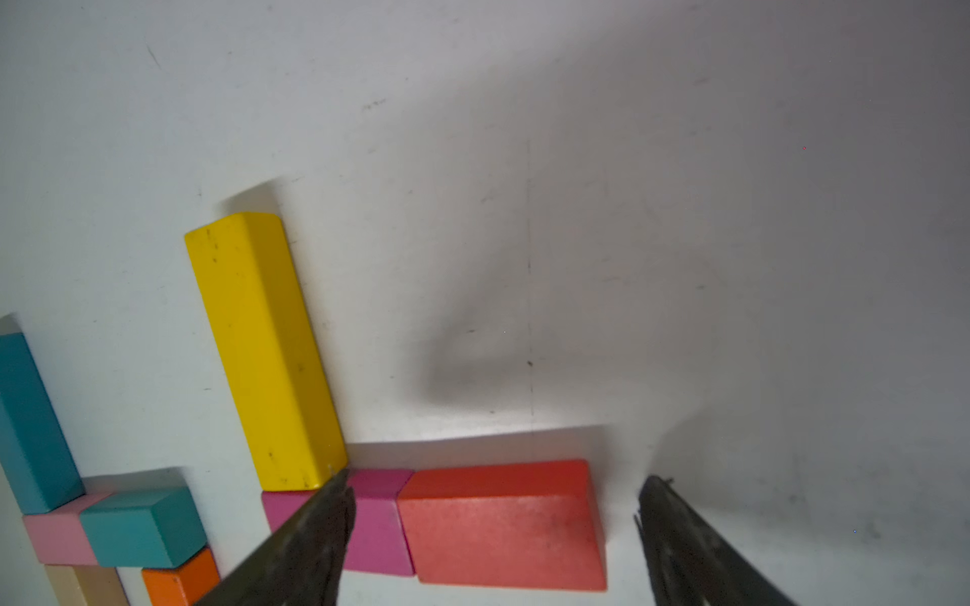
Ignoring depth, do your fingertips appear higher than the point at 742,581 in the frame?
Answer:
yes
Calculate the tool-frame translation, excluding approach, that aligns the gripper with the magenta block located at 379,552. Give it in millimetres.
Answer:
41 left, then 35 down
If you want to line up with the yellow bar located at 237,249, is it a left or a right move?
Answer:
left
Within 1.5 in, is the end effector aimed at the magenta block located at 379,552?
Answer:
no
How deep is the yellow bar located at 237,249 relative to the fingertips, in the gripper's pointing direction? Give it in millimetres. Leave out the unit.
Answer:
42
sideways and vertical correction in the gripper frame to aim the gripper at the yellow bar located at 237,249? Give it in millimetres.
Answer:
84 left, then 54 up
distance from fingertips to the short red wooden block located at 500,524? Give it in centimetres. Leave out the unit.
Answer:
1.3
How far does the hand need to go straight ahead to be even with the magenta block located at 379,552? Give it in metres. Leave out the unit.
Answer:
0.006
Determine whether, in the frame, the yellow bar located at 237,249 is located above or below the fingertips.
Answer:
above
